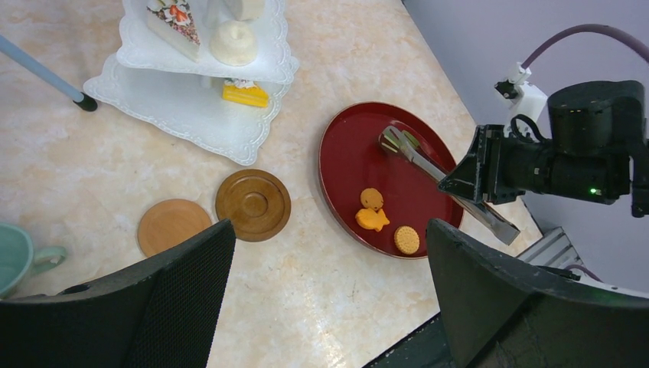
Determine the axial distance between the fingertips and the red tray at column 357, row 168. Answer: 12.6 inches
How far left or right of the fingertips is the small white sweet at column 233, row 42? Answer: Left: 4.7 inches
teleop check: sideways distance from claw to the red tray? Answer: Right: 1.9 inches
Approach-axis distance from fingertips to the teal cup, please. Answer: 2.9 inches
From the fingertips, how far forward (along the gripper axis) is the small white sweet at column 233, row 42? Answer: 12.1 inches
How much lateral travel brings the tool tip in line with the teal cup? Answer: Left: 12.5 inches
